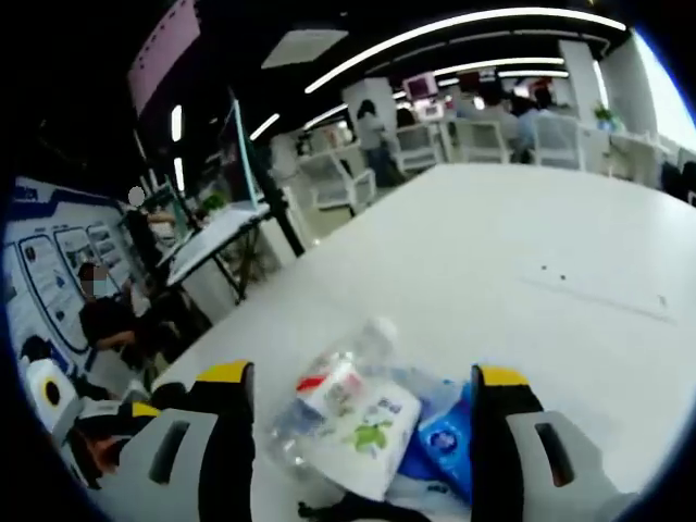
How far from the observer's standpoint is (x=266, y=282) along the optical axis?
1.617 ft

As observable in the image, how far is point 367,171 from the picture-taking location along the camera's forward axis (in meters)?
1.968

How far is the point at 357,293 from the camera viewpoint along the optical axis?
1.175 ft

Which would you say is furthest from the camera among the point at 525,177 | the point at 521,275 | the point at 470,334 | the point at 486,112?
the point at 486,112

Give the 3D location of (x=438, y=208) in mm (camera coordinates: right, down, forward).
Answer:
(188, -135, 512)

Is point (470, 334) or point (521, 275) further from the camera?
point (521, 275)

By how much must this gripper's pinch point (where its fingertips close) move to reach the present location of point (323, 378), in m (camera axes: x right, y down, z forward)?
(-0.041, 0.039, 0.045)

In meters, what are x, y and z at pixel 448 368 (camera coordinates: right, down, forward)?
(0.090, 0.104, 0.205)

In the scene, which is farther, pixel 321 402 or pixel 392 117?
pixel 392 117

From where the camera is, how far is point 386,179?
3.374 m

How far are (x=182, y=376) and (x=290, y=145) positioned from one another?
5.431m

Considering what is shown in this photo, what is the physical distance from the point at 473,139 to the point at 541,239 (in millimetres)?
2040

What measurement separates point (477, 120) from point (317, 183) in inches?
63.16

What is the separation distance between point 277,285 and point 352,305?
0.672 ft

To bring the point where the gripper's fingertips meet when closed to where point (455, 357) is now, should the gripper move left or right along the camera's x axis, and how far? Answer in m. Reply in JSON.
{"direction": "right", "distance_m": 0.088}

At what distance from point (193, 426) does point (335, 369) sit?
0.268m

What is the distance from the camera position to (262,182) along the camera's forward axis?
53.8 centimetres

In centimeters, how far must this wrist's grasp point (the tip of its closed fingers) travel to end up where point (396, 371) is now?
10.2

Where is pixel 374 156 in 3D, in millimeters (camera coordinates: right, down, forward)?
(227, -1621, 3149)

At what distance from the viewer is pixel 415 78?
2.387 m

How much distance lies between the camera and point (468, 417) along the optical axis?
0.129 m

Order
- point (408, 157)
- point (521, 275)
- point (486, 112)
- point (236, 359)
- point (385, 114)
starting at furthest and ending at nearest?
point (385, 114)
point (408, 157)
point (486, 112)
point (236, 359)
point (521, 275)

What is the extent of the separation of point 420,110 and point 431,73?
2.164ft

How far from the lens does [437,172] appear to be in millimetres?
768

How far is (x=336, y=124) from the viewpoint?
460.1 centimetres

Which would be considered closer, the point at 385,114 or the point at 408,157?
the point at 408,157

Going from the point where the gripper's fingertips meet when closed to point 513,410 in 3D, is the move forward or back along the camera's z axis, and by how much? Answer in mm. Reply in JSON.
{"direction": "back", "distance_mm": 71}
